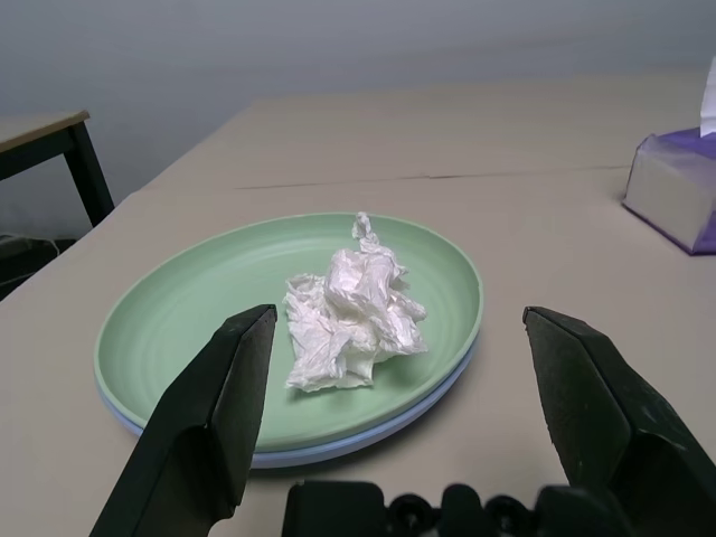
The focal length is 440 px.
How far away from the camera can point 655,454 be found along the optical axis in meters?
0.072

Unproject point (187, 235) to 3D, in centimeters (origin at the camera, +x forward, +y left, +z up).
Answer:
(37.9, 14.7, 3.0)

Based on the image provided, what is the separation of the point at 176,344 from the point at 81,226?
186.3cm

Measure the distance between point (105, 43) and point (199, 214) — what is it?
47.68 inches

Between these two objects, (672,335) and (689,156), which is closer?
(672,335)

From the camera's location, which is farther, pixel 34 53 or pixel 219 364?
pixel 34 53

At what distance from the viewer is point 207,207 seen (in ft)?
1.427

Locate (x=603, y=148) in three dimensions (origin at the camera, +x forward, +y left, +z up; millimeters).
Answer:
(495, -279, 139)

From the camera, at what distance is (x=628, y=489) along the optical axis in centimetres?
7.7

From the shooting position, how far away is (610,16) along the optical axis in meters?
1.112

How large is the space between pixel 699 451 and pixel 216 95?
57.85 inches

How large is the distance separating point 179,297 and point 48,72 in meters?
1.515

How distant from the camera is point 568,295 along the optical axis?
0.260 meters

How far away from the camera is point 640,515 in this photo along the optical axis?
0.243 ft

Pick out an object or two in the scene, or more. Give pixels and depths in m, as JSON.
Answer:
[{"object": "light blue plate", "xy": [337, 446], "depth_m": 0.157}]

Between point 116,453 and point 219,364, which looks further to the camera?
point 116,453

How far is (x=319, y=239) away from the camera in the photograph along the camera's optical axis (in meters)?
0.301

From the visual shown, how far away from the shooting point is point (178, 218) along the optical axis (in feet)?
1.360
